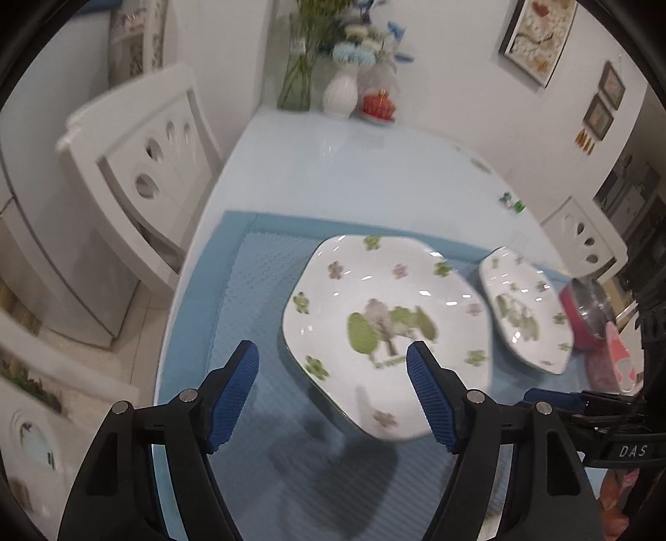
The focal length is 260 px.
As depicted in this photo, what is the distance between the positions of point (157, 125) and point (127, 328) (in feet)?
3.14

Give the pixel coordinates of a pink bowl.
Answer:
(620,358)

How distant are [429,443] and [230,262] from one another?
24.2 cm

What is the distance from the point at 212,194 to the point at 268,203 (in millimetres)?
82

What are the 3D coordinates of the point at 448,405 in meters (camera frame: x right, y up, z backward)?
(0.038, -0.042, -0.069)

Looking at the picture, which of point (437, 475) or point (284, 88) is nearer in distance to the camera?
point (437, 475)

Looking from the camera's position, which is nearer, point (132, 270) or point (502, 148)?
point (132, 270)

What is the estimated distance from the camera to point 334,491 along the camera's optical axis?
13.4cm

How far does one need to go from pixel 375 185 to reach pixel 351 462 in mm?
379

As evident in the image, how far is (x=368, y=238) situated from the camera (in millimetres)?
247

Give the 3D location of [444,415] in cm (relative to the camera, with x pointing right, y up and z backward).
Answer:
(3.8, -4.6, -7.0)

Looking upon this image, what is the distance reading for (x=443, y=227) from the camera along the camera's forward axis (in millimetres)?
363

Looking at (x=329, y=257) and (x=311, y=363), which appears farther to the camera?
(x=329, y=257)

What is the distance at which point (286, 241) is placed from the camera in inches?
10.29

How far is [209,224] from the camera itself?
27.0 centimetres

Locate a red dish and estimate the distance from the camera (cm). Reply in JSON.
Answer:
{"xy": [377, 106], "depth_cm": 58.0}

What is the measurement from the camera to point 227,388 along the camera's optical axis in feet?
0.26

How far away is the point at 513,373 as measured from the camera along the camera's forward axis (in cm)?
22.0

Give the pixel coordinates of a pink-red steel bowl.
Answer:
(583,312)

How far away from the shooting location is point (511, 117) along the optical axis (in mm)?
637
